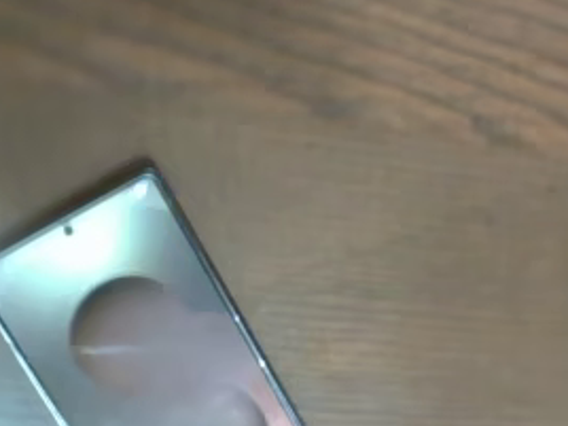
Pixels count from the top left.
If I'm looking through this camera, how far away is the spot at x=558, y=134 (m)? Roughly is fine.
roughly 0.34 metres
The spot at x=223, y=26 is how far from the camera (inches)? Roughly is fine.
roughly 11 inches
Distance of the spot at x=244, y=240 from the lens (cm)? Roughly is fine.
roughly 28 centimetres
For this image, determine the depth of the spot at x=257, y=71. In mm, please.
roughly 288 millimetres
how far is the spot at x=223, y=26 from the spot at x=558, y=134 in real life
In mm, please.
roughly 172 millimetres
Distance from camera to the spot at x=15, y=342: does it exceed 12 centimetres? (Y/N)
Y
